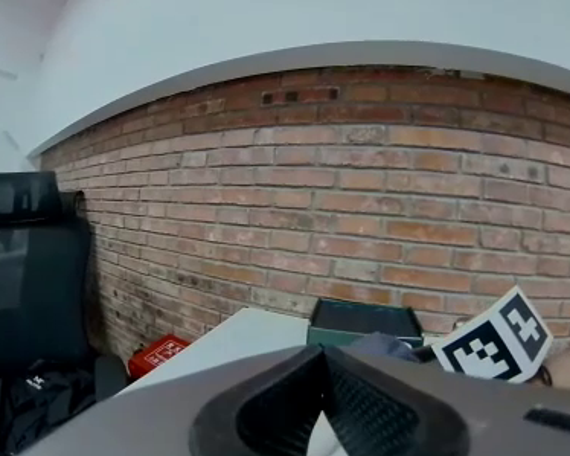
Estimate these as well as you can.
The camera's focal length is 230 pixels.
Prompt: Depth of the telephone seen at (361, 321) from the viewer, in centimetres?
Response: 48.2 cm.

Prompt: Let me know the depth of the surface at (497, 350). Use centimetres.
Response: 12.0 cm.

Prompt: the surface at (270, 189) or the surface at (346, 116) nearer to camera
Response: The surface at (346, 116).

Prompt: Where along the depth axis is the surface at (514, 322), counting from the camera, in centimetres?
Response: 12.2 cm.

